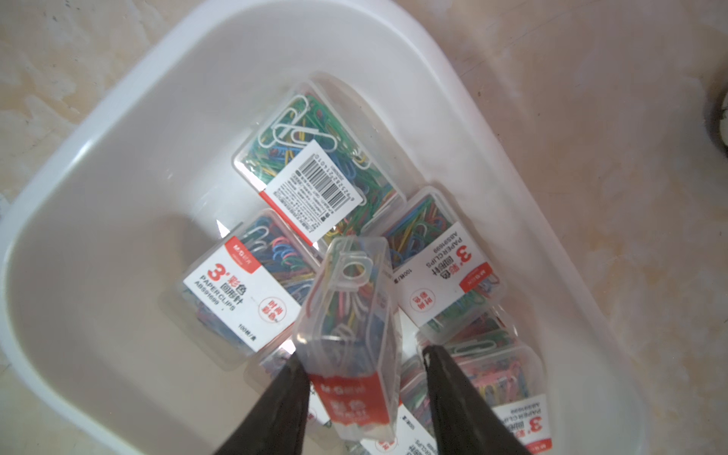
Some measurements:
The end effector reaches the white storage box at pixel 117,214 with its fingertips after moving 0.10 m to the left, 0.05 m up and 0.03 m forward.
